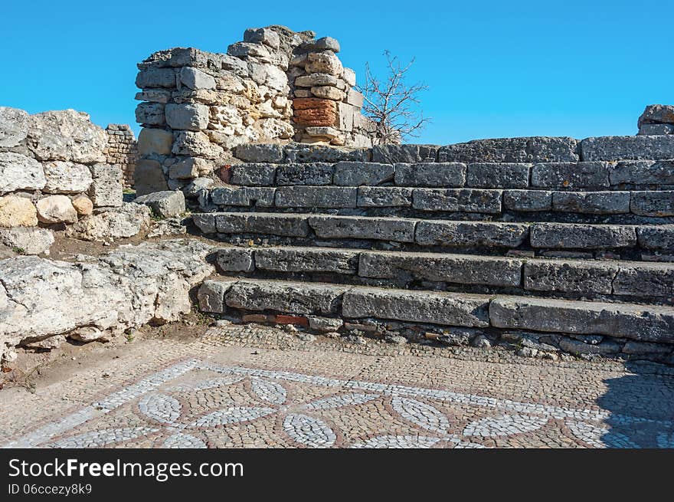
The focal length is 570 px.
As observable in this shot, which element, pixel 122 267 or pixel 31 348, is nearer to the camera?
pixel 31 348

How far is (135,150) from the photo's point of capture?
17359 mm

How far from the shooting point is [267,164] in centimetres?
784

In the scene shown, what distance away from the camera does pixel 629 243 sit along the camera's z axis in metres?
5.63

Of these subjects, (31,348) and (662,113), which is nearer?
(31,348)

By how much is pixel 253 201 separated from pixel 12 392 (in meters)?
3.87

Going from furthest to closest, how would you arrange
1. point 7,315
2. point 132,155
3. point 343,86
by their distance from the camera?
point 132,155 → point 343,86 → point 7,315

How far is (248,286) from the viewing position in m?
6.09

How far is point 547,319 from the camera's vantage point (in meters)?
5.13

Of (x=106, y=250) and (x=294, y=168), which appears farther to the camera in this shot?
(x=294, y=168)

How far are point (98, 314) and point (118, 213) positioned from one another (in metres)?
1.74

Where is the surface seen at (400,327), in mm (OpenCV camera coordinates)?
(620, 752, 5625)

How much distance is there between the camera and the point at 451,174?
6945 mm

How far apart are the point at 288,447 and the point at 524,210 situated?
13.4 feet

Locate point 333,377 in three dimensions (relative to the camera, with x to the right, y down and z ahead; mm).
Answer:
(-29, 1046, 4742)

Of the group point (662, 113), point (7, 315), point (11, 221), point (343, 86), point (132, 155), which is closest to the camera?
point (7, 315)

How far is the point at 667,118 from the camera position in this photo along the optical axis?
740 centimetres

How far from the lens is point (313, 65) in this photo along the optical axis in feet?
30.7

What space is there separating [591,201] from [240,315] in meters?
3.93

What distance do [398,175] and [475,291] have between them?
2.06 m

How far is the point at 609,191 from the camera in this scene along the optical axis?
20.5ft

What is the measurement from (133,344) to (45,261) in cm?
112

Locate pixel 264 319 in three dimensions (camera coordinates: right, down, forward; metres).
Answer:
(-0.77, 0.73, 6.09)
